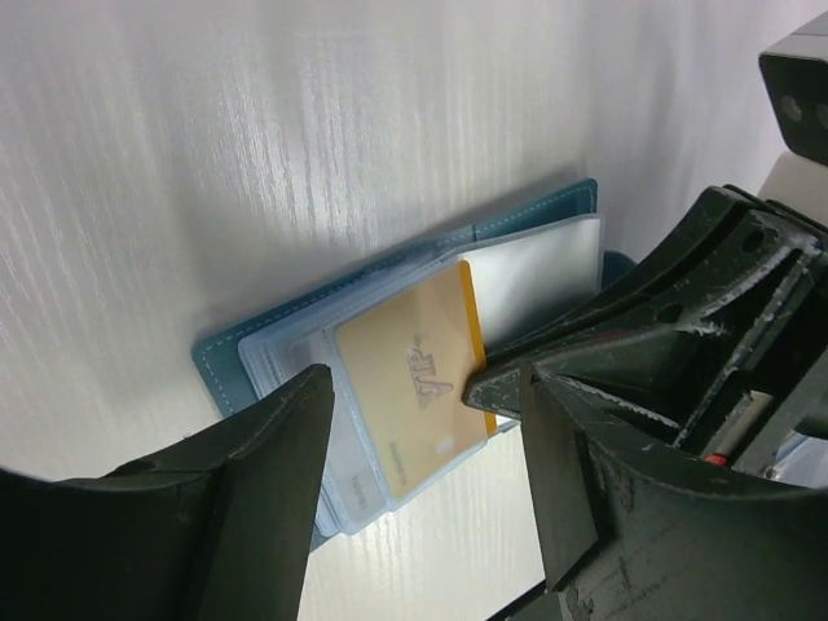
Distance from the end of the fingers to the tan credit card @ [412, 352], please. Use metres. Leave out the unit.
0.026
